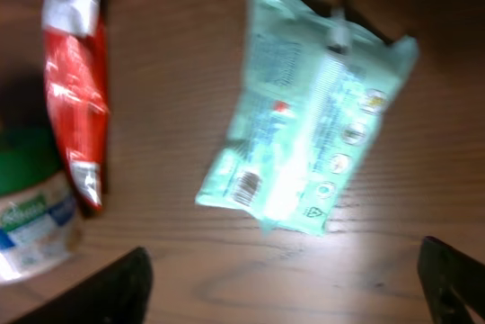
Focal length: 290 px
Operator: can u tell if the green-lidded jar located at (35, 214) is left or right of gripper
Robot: left
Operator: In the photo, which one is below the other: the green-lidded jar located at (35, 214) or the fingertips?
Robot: The fingertips
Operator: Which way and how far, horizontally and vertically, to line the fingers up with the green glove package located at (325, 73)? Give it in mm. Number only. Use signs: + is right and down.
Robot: [22, -52]
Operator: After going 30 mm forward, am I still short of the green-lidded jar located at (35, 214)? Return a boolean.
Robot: True
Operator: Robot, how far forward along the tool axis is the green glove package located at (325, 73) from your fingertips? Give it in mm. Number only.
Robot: 66
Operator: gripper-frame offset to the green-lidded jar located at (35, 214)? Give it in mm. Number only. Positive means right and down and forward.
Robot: [-147, 31, 73]
